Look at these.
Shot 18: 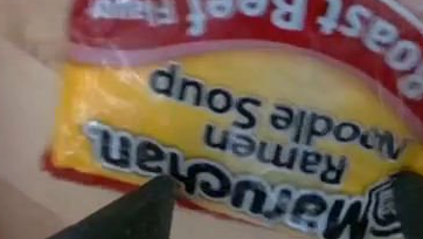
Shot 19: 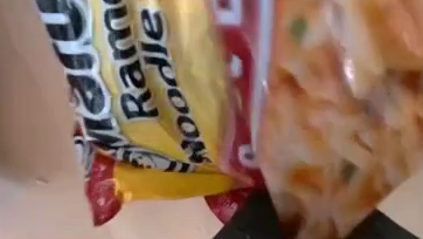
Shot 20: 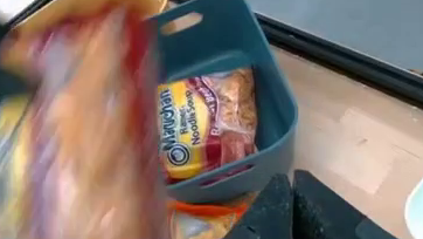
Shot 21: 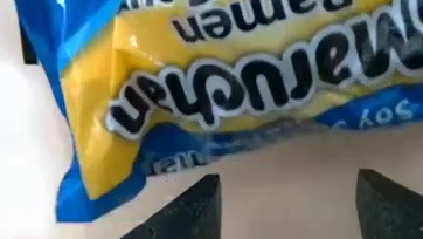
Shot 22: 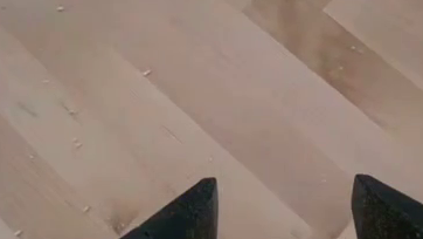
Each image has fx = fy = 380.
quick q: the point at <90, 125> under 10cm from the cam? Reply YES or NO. NO
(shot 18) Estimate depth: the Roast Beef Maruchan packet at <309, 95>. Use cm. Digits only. 9.3
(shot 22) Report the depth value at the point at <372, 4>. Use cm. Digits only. 31.1
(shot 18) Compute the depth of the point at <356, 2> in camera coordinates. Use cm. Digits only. 8.5
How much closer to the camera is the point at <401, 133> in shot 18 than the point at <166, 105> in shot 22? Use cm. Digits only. 20.3
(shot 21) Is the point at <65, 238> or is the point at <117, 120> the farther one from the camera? point at <65, 238>
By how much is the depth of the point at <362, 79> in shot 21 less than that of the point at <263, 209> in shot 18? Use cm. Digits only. 2.5
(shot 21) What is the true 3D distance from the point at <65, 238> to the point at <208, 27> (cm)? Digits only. 12.5
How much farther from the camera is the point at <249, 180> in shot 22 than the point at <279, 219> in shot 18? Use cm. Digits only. 17.3
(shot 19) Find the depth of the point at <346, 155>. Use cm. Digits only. 6.9
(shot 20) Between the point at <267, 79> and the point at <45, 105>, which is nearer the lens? point at <45, 105>
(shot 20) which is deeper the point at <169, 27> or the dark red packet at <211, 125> point at <169, 27>
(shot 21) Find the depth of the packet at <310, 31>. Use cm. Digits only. 7.7
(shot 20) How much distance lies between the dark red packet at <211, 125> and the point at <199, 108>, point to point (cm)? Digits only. 2.4
